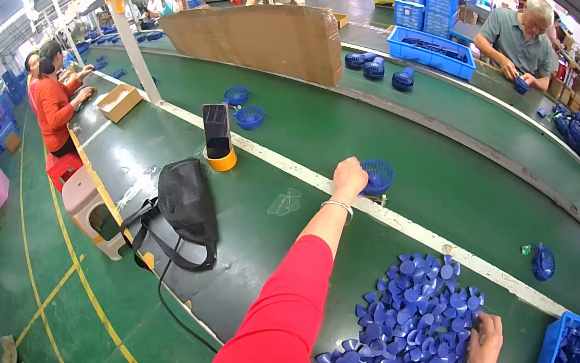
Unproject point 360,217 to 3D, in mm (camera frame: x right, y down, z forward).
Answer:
(156, 80, 528)

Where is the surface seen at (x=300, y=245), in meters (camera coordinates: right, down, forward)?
(0.017, 0.094, 0.359)

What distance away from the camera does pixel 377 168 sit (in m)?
0.56

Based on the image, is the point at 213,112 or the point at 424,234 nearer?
the point at 424,234

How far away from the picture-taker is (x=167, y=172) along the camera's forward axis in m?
0.55

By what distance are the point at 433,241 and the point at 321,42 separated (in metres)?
0.61

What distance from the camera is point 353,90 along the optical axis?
2.677 feet

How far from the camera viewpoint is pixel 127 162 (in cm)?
72.4

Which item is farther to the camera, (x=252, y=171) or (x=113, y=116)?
(x=113, y=116)

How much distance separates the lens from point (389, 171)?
0.56 m

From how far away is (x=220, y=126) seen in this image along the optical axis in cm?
60.5

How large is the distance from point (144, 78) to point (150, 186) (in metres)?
0.47

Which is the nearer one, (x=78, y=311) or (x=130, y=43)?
(x=130, y=43)

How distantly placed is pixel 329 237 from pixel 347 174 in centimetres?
16.9

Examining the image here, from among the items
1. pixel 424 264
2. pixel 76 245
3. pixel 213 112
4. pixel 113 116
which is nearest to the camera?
pixel 424 264

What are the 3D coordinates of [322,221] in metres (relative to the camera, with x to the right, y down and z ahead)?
(0.054, 0.065, 0.400)

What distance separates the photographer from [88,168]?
2.346 ft

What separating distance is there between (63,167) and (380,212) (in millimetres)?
1847

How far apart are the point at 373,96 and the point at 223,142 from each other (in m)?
0.52

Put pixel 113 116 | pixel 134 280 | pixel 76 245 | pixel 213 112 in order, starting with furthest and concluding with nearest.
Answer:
pixel 76 245 > pixel 134 280 > pixel 113 116 > pixel 213 112

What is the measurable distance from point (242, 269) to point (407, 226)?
0.36 m

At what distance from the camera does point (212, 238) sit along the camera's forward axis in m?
0.50

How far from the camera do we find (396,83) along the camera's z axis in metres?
0.80
